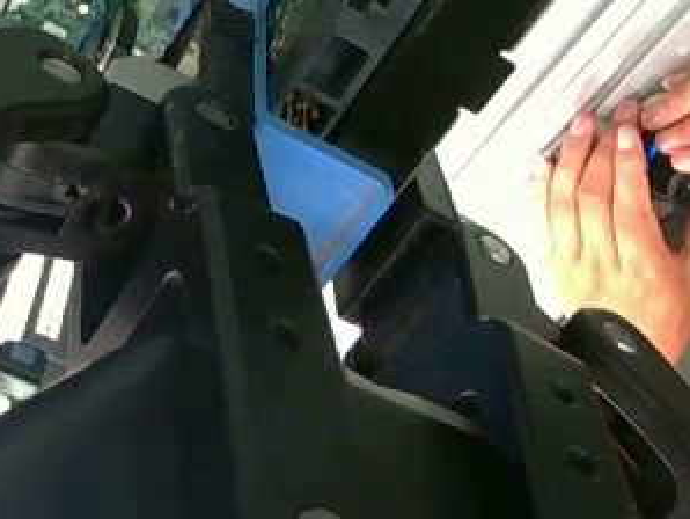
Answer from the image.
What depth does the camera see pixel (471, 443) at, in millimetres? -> approx. 98 millimetres
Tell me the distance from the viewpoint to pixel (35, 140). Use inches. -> approx. 4.0 inches
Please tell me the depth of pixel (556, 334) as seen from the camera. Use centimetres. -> approx. 12.8 centimetres
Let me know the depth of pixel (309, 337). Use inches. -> approx. 3.4 inches
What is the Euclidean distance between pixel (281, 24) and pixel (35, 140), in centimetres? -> approx. 5.4 centimetres
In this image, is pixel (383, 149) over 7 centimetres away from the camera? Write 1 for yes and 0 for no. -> 1
